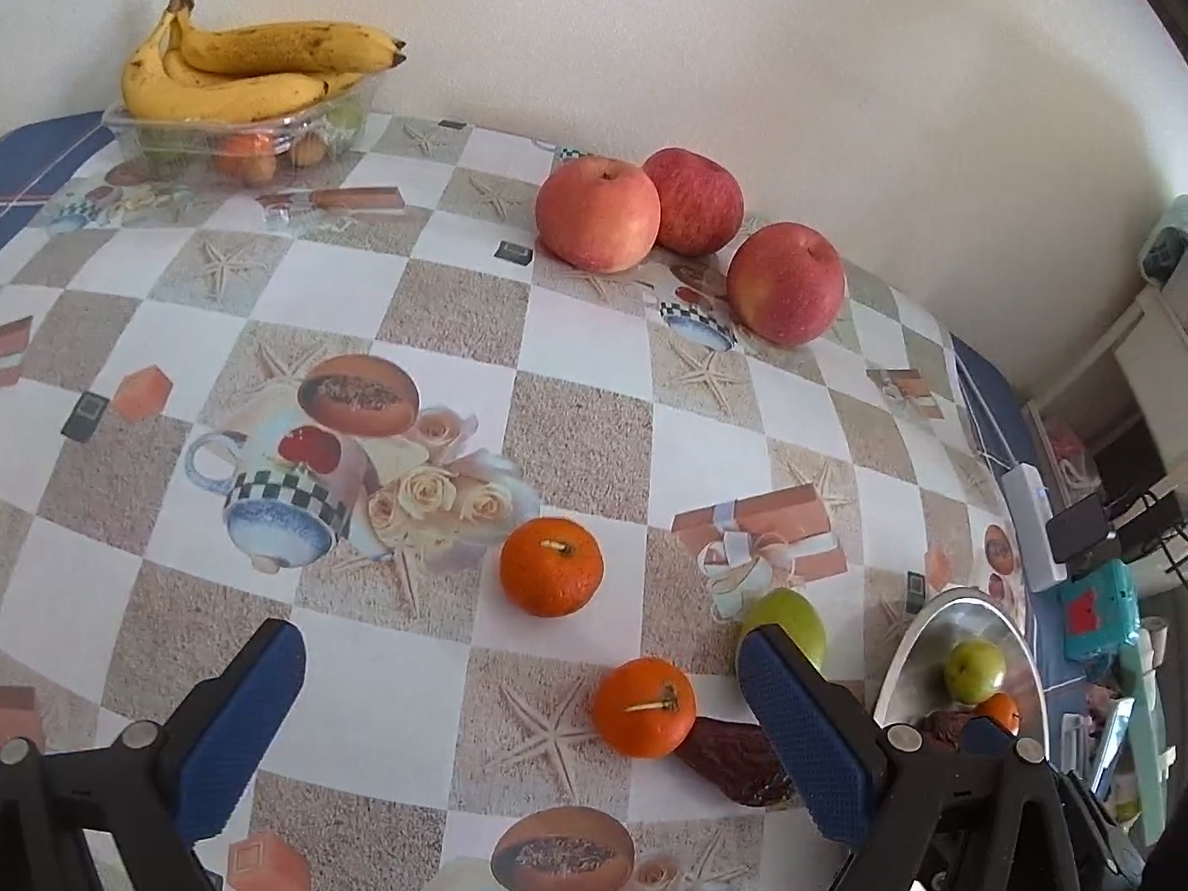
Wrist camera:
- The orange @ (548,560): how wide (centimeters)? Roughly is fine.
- Approx. 3 centimeters.
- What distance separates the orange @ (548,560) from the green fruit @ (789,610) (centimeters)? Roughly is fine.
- Approx. 10 centimeters.
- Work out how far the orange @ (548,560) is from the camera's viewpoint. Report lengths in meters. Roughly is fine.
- Approx. 0.17 meters.
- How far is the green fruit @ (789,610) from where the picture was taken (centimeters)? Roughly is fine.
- Approx. 18 centimeters.
